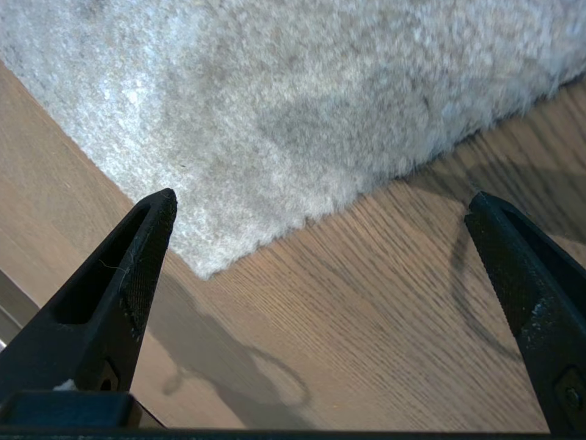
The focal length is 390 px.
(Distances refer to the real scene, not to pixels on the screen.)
**Question:** distance from the point at 555,87 to the point at 446,40? Use a full sentence.
**Answer:** The Euclidean distance from the point at 555,87 to the point at 446,40 measures 3.9 cm.

**Question:** Does the point at 461,143 lie farther from the camera than the point at 535,82? Return a boolean.
**Answer:** true

**Question:** What distance is the point at 555,87 from the camera at? Use a full sentence.
**Answer:** Seen from the camera, the point at 555,87 lies at a depth of 12.6 cm.

